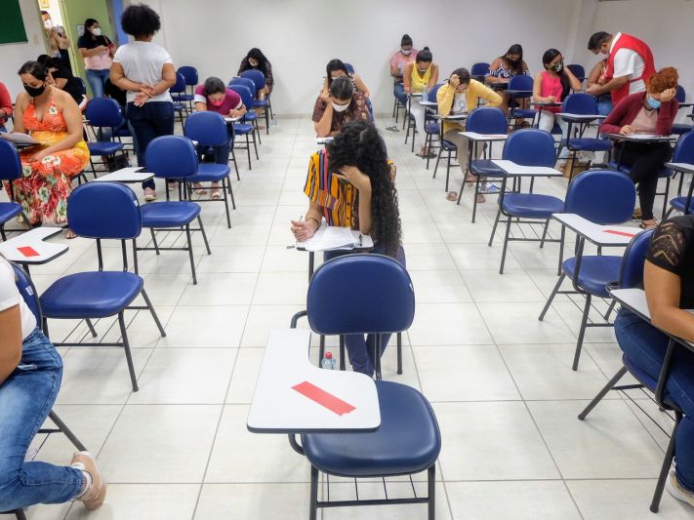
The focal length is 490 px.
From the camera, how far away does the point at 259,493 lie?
6.32 feet

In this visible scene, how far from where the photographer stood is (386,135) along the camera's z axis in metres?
8.21

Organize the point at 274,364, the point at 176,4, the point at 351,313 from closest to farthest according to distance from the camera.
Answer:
the point at 274,364 < the point at 351,313 < the point at 176,4

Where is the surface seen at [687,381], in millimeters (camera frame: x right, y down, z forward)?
(1173, 420, 1723)

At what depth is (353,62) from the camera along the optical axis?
953 centimetres

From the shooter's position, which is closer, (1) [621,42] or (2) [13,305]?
(2) [13,305]

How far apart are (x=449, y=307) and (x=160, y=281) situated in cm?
207

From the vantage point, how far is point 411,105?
7.30 m

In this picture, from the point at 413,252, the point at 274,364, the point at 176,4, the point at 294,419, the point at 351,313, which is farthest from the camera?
the point at 176,4

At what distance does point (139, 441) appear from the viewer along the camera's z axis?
7.10ft

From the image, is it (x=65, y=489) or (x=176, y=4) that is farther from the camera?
(x=176, y=4)

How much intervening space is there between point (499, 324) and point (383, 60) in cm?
774

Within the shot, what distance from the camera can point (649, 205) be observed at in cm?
455

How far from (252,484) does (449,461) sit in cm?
82

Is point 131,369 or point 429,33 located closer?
point 131,369

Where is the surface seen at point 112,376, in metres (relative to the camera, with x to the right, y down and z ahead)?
(-1.25, 0.62, 2.58)

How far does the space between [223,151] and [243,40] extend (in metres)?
5.32

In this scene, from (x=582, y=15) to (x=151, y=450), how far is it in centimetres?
1016

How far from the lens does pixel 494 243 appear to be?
4.22 metres

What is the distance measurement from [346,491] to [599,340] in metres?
1.84

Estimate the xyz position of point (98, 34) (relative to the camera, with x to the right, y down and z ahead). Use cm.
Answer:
(-384, -347, 748)

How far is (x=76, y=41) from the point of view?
28.8 ft

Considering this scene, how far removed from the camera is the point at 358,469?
146cm
